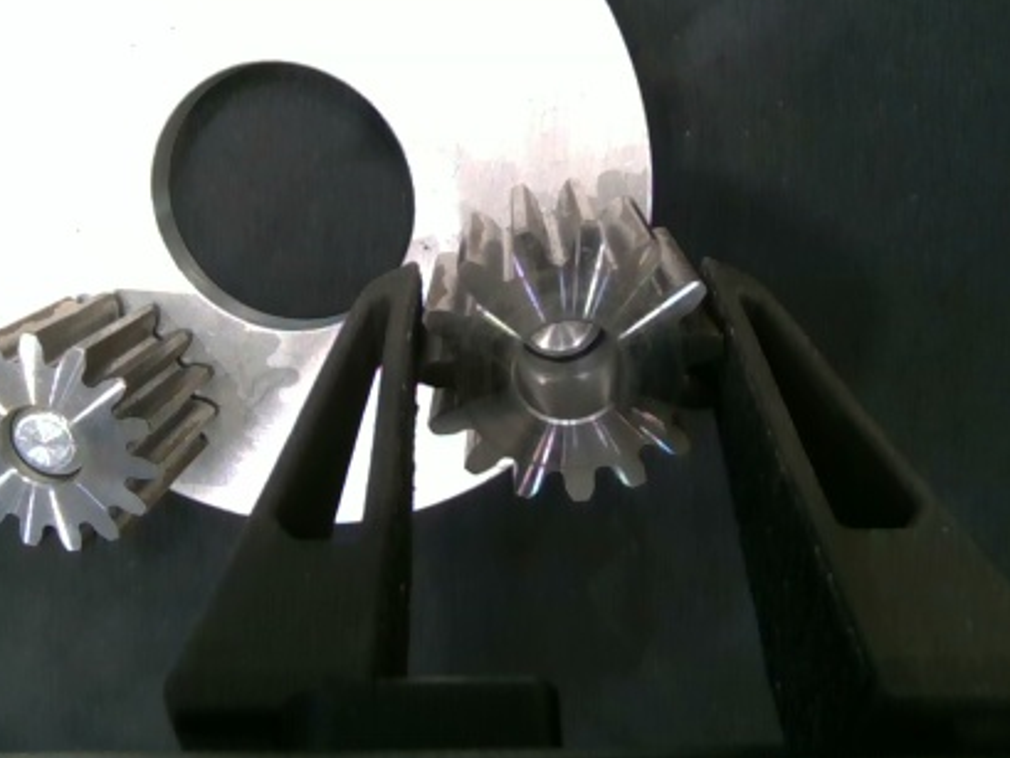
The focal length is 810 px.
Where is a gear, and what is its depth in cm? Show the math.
Position in the image: (75, 413)
Opposite edges: (27, 320), (124, 522)
Span in pixels = √((124 − 27)² + (522 − 320)²) = 224 px
Physical span ≈ 3.9 cm
Depth = focal length × physical span ÷ span in pixels = 810 × 3.9 ÷ 224 = 14.1 cm
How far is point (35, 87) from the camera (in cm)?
14.5
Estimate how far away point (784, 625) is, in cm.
8.4
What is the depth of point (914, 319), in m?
0.156
